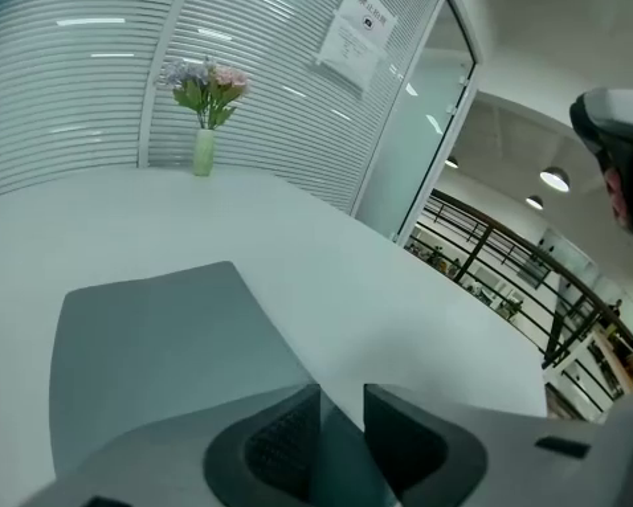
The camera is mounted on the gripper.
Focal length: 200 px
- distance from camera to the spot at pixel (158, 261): 189mm
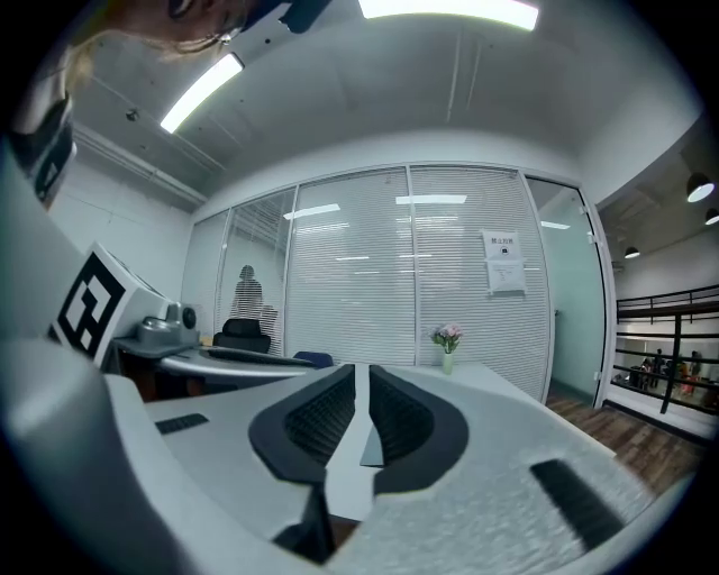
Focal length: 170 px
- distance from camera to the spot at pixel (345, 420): 90mm
